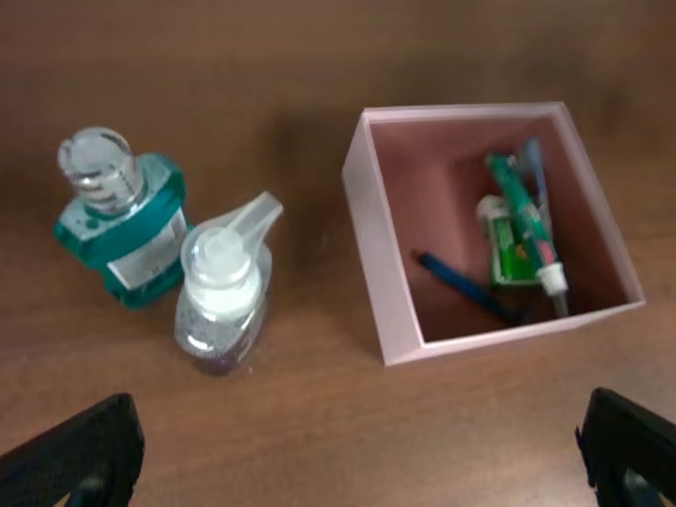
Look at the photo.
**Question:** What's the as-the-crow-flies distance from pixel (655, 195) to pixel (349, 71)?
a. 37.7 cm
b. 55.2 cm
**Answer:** a.

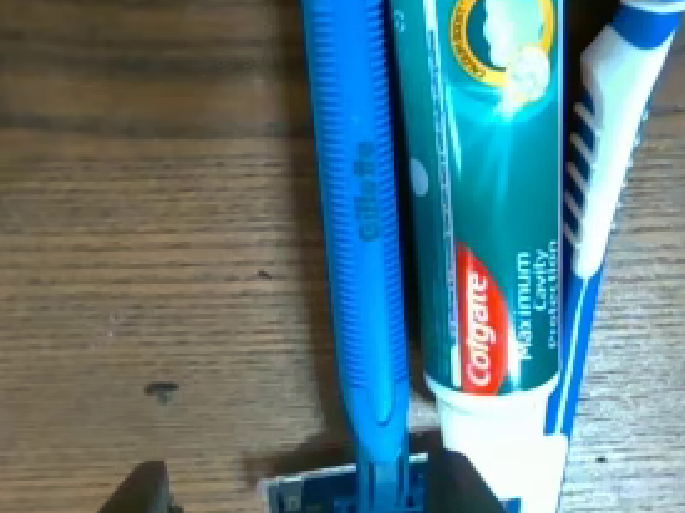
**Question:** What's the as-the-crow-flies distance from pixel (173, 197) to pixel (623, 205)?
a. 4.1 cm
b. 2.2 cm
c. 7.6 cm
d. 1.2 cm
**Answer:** c.

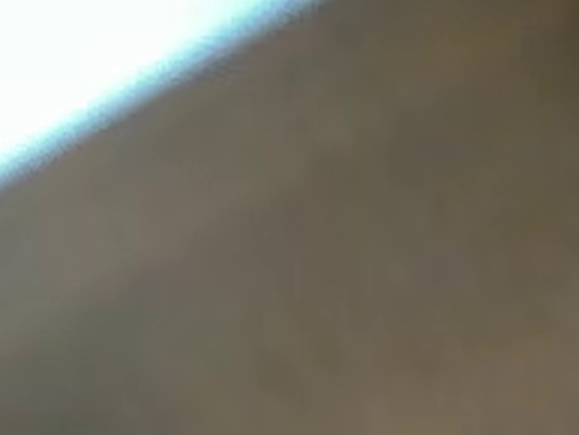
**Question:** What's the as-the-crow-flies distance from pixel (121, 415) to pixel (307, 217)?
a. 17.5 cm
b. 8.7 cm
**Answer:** a.

